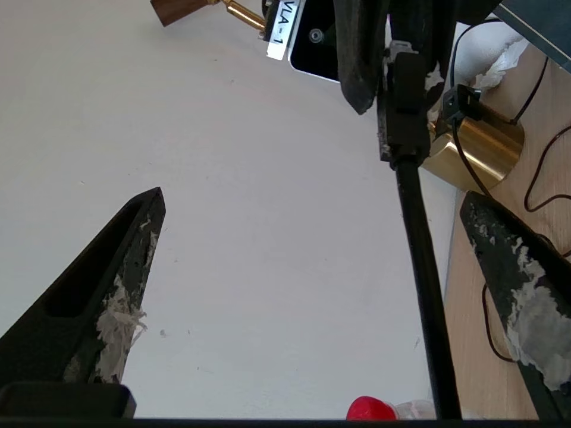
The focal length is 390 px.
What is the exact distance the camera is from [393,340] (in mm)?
483

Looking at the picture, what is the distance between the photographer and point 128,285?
9.1cm

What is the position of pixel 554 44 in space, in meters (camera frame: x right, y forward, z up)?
(0.294, 0.424, 0.186)

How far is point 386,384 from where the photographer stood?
46.0cm

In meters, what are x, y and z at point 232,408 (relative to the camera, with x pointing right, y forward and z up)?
(-0.054, 0.387, -0.198)

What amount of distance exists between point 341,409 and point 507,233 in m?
0.394

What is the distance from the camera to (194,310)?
407mm

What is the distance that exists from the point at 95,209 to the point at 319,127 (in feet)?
1.038

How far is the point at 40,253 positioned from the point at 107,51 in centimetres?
26.3

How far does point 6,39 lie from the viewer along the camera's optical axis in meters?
0.442

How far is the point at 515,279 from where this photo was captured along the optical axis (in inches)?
3.71

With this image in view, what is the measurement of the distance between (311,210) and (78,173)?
0.277 m

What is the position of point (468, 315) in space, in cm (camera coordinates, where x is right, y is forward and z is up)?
(22.9, 47.9, -12.7)

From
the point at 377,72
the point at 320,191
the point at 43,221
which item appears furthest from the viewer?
the point at 320,191

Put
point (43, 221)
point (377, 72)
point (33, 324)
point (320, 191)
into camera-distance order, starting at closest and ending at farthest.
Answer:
point (33, 324) → point (377, 72) → point (43, 221) → point (320, 191)

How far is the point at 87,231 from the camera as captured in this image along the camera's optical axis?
0.397 metres

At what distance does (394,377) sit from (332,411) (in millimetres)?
92

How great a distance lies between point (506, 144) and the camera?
0.516m

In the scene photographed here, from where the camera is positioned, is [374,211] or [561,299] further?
[374,211]

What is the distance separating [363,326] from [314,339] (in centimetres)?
6.8

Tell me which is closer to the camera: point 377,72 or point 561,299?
point 561,299

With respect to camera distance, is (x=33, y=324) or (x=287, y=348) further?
(x=287, y=348)

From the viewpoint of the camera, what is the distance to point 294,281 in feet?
1.512
